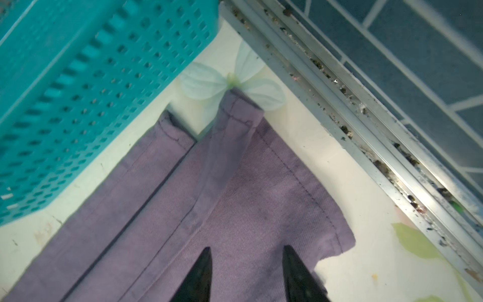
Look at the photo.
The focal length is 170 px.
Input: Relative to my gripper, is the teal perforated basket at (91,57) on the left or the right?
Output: Confirmed: left.
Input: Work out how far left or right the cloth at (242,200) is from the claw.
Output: Probably 0.2 cm left.
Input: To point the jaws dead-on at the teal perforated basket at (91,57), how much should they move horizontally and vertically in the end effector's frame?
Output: Move 8.5 cm left and 9.1 cm up.
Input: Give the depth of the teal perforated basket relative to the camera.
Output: Its depth is about 9.3 cm.
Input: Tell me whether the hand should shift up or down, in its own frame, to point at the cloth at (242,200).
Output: Move down.
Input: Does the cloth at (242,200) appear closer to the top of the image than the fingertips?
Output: Yes.
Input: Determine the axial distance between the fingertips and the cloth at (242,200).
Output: It's 6.6 cm.
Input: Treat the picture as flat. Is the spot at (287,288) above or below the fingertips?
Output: The spot at (287,288) appears below the fingertips in the picture.
